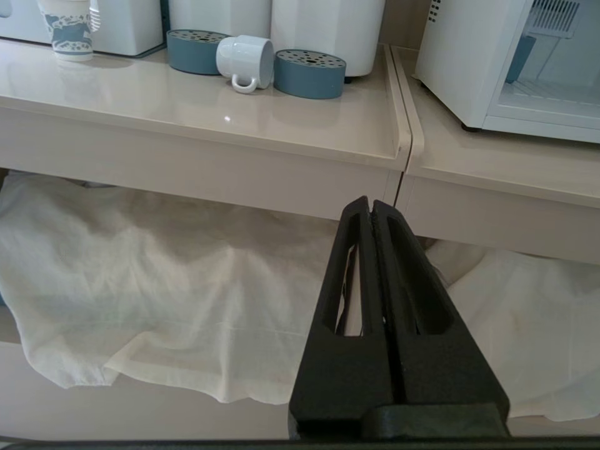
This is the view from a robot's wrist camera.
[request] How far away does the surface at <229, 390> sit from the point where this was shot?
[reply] About 0.771 m.
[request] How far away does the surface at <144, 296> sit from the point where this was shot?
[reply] About 0.804 m.
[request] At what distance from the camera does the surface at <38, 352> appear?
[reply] About 0.800 m.
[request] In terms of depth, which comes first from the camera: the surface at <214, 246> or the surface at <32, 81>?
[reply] The surface at <32, 81>.
